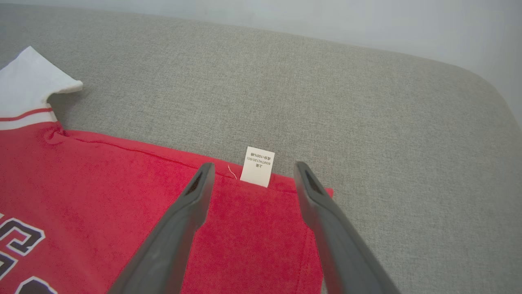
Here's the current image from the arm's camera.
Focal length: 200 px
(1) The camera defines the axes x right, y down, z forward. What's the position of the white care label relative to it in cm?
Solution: (-0.2, 1.7, 18.4)
